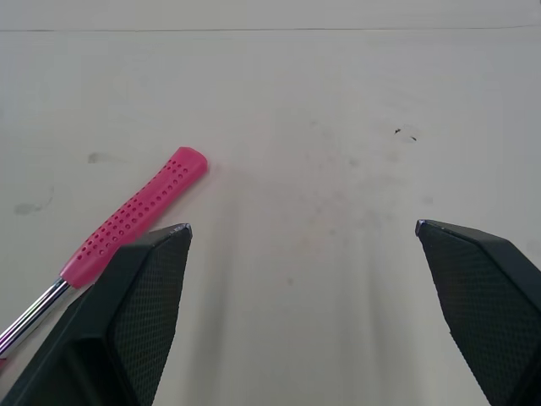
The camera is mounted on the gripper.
the surface at x=155, y=189 farther than the surface at x=382, y=284 by (mm)	31
camera proximity the surface at x=437, y=282 vs the surface at x=221, y=192	surface at x=437, y=282
the surface at x=202, y=175 depth value (mm)	207
camera-to-surface at x=280, y=235 distance (mm)	183
real distance the surface at x=280, y=235 to the surface at x=155, y=189 (mm)	77
depth of the surface at x=284, y=210 (mm)	191
